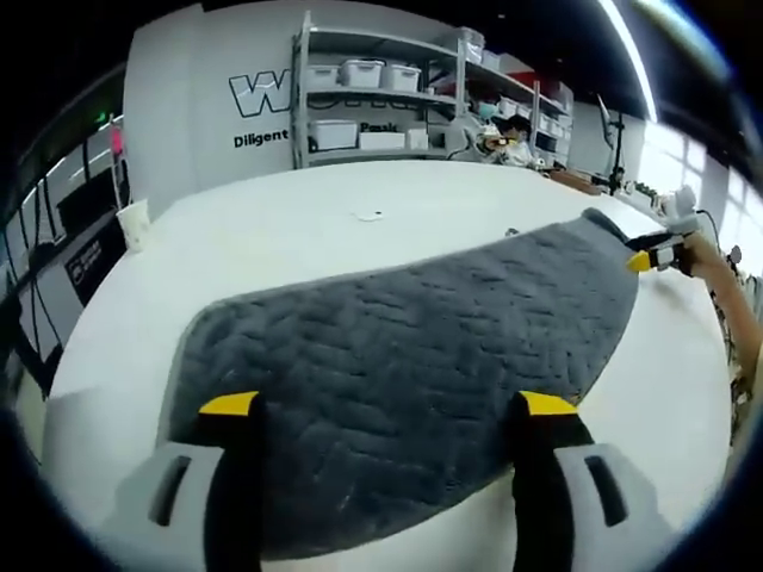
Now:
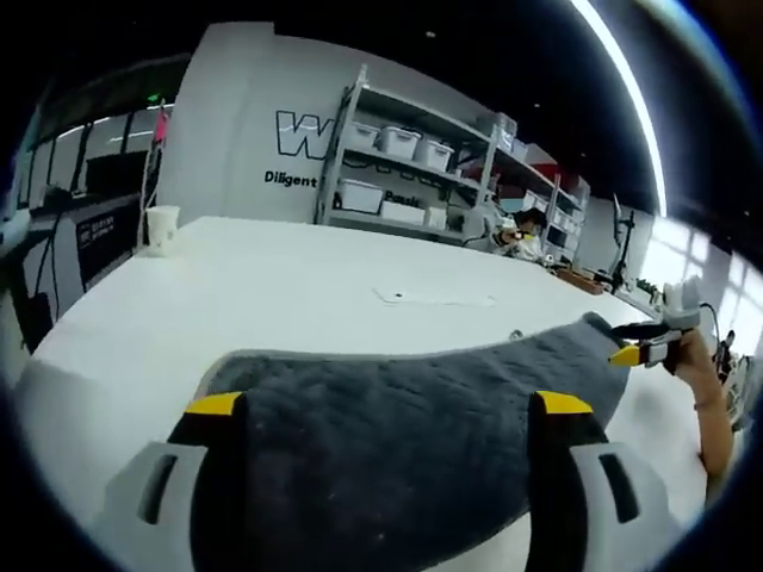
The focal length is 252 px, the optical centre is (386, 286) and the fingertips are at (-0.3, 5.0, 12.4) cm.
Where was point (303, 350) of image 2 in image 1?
[275, 288]
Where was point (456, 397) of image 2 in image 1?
[442, 304]
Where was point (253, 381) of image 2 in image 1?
[225, 332]
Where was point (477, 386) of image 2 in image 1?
[468, 289]
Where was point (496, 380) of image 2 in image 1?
[491, 280]
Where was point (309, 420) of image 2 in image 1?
[278, 358]
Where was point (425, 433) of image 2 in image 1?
[407, 348]
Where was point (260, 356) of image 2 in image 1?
[230, 303]
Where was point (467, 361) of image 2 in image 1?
[455, 264]
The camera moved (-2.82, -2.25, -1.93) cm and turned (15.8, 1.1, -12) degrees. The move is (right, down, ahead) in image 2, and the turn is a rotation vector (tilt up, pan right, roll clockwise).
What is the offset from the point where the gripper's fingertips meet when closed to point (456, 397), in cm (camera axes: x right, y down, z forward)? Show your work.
Match in image 1: (442, 304)
Lens distortion: too large to triangulate
Estimated depth ≈ 18.8 cm
Right of the camera ≈ 5.7 cm
Down from the camera ≈ 9.1 cm
From the fingertips = (right, down, depth) - fingertips = (5.7, 9.1, 18.8) - (-0.3, 5.0, 12.4) = (6.0, 4.1, 6.4) cm
Would the fingertips close on that exact spot? no
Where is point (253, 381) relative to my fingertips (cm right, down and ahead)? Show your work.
Match in image 1: (225, 332)
Lens distortion: too large to triangulate
Estimated depth ≈ 15.1 cm
Right of the camera ≈ -9.4 cm
Down from the camera ≈ 6.7 cm
From the fingertips = (right, down, depth) - fingertips = (-9.4, 6.7, 15.1) - (-0.3, 5.0, 12.4) = (-9.1, 1.7, 2.7) cm
Would the fingertips close on that exact spot? no
